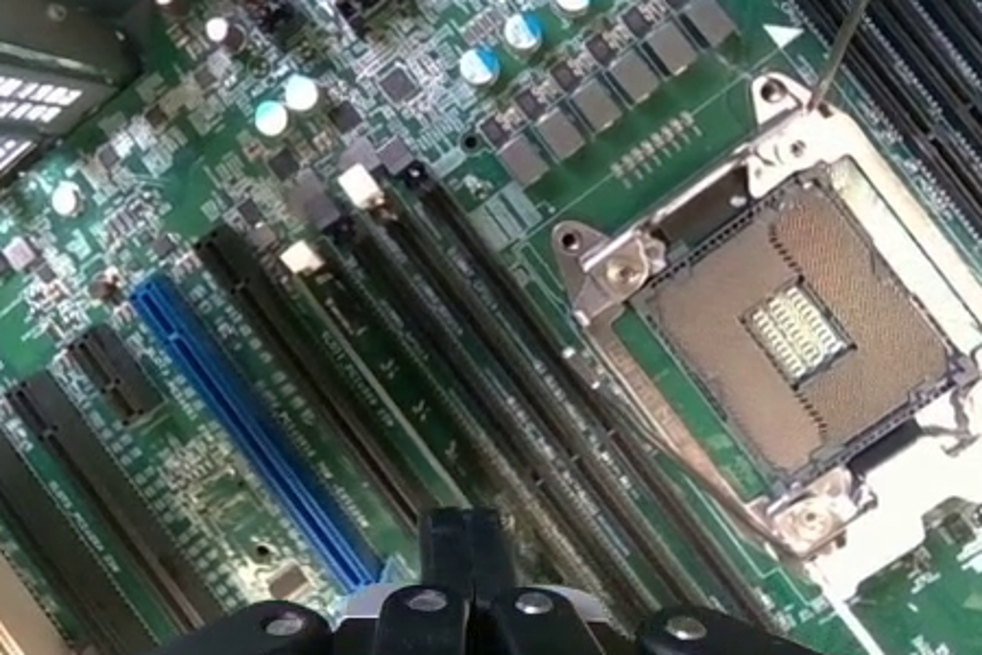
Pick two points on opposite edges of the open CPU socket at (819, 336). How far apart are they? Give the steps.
True size ≈ 6.5 cm
Opposite edges: (718, 415), (948, 237)
Apparent size = √((948 − 718)² + (415 − 237)²) = 291 px
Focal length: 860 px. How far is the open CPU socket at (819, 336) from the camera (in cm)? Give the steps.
Distance = focal length × true size ÷ apparent size = 860 × 6.5 ÷ 291 = 19.2 cm
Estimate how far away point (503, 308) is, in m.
0.200
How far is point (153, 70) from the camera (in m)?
0.213
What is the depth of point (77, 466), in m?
0.209
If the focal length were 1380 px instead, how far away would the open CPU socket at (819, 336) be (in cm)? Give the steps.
Distance = focal length × true size ÷ apparent size = 1380 × 6.5 ÷ 291 = 30.8 cm
